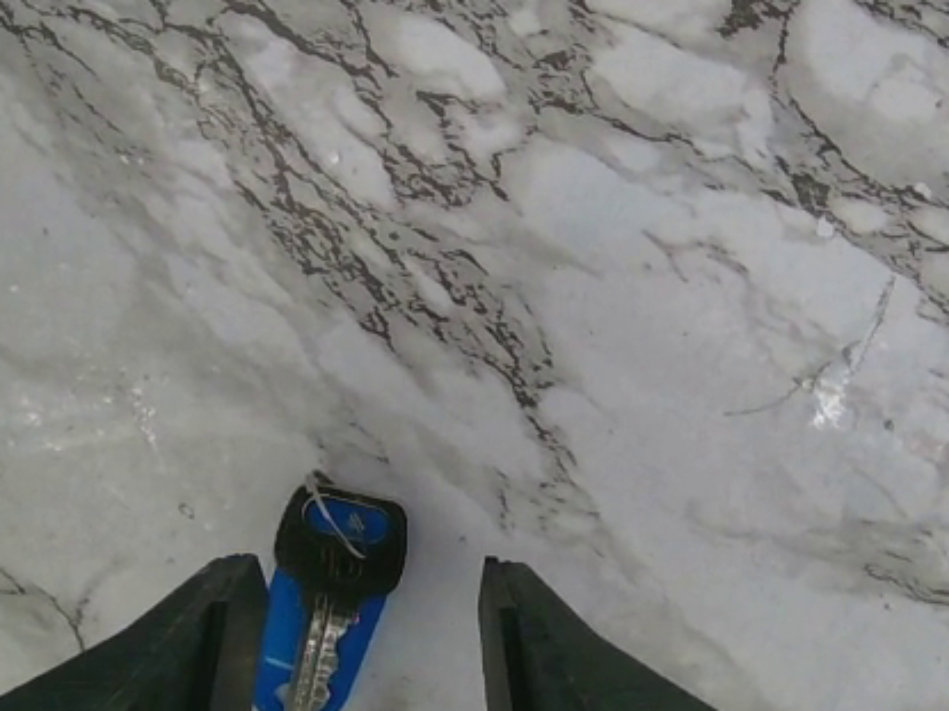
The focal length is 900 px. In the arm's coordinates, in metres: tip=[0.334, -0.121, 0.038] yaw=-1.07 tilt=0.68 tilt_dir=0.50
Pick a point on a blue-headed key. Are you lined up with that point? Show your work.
Blue-headed key: pixel (339, 538)
Where the gripper would land if lowered straight down: (374, 550)
Offset right in the picture ≈ -0.007 m
Offset up in the picture ≈ 0.002 m
Picture right, in the arm's axes = (cos(yaw), sin(yaw)) = (cos(-1.07), sin(-1.07)) = (0.480, -0.877)
Picture up, in the arm's axes = (-sin(yaw), cos(yaw)) = (0.877, 0.480)
Move = offset right × picture right + offset up × picture up = -0.007 × (0.480, -0.877) + 0.002 × (0.877, 0.480) = (-0.002, 0.007) m
Target = tip + move = (0.334, -0.121) + (-0.002, 0.007) = (0.332, -0.114) m
Length of the move = √((-0.002)² + 0.007²) = 0.007 m
Lined up (within 0.02 m)? 0.007 < 0.02, so yes
